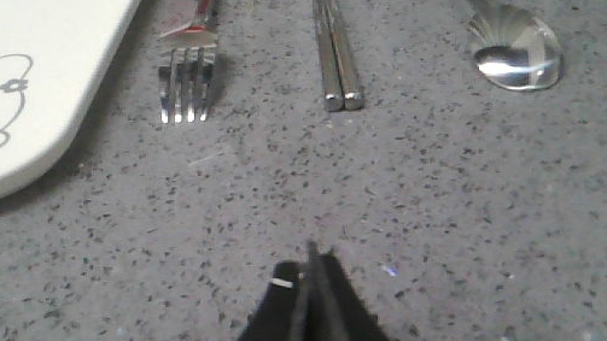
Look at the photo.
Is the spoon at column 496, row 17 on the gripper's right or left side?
right
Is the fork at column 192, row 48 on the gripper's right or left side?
left
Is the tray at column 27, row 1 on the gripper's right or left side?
left
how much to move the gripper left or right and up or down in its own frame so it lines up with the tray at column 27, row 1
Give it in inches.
Aligning the claw with the tray at column 27, row 1 in gripper coordinates takes 5.8 in to the left and 1.2 in up.
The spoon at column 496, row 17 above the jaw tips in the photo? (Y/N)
Y.
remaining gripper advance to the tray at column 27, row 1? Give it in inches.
About 8.8 in.
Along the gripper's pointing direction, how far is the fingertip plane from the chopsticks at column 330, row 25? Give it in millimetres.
About 178 mm, forward only.
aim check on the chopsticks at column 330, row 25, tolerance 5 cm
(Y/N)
Y.
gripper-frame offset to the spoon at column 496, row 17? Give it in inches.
It's 3.4 in to the right, 1.1 in up and 7.1 in forward.
